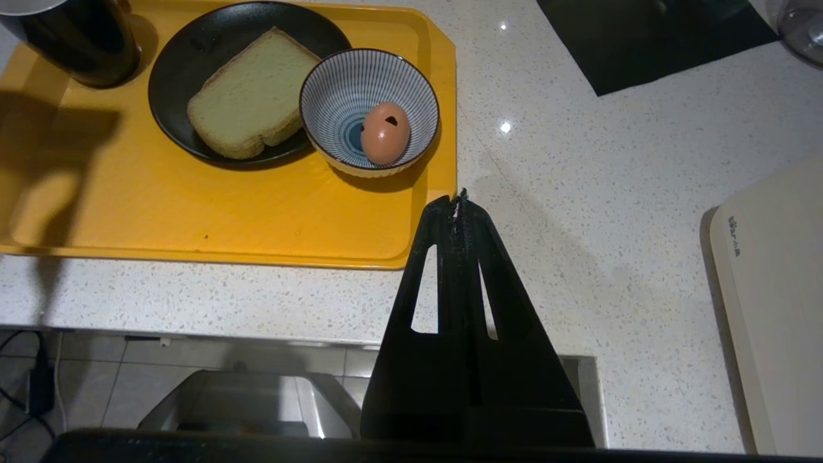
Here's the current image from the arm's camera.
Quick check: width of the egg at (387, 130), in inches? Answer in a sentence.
The estimated width of the egg at (387, 130) is 1.6 inches.
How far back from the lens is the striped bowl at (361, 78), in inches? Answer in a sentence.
From the viewpoint of this photo, the striped bowl at (361, 78) is 14.3 inches away.
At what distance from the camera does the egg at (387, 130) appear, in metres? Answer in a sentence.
The range from the camera to the egg at (387, 130) is 0.338 metres.
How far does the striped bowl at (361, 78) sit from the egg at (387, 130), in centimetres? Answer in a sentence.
The distance of the egg at (387, 130) from the striped bowl at (361, 78) is about 6.3 centimetres.
